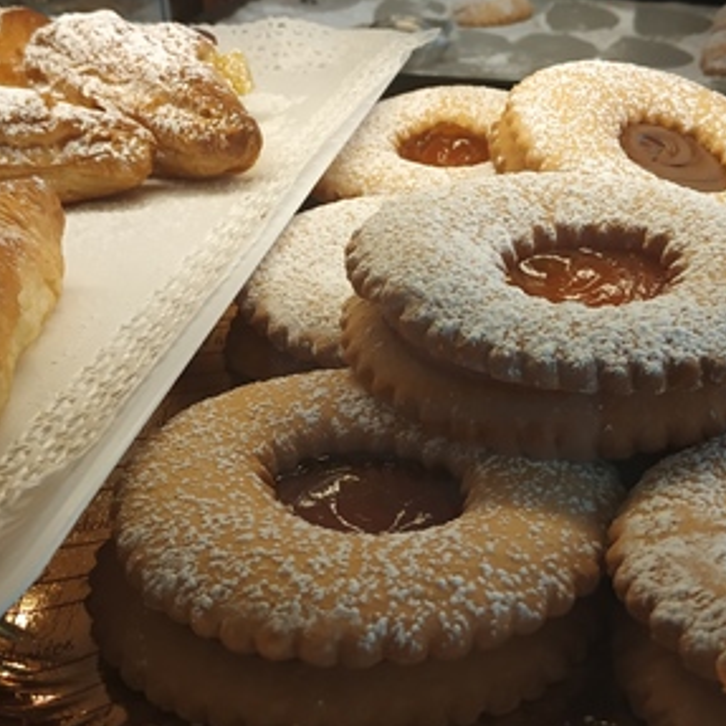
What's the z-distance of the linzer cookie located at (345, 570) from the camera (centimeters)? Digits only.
35.8

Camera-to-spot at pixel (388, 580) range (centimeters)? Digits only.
35.5

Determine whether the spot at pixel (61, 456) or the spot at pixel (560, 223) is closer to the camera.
spot at pixel (61, 456)

